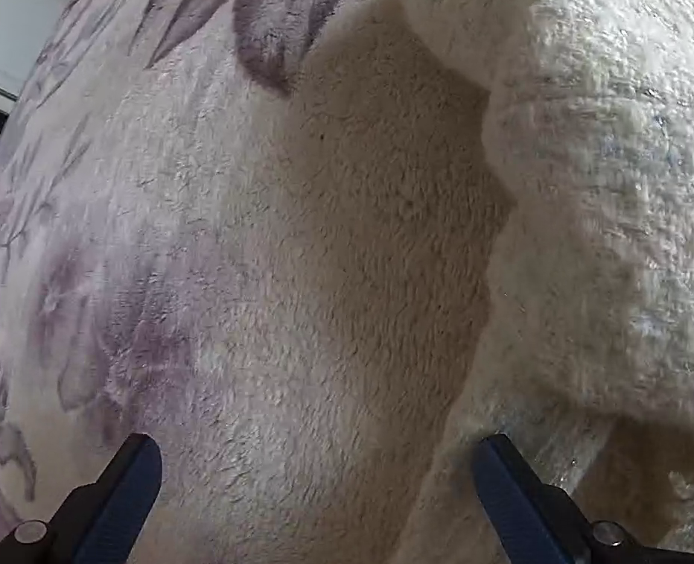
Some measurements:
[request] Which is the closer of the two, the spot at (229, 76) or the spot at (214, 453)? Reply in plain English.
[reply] The spot at (214, 453), by the look of it.
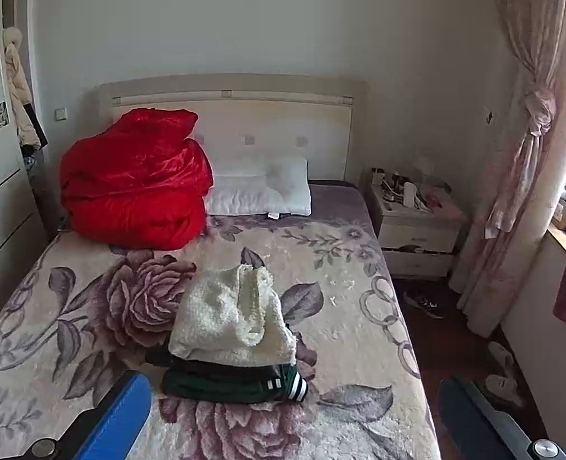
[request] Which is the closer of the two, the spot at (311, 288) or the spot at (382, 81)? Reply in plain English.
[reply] The spot at (311, 288), by the look of it.
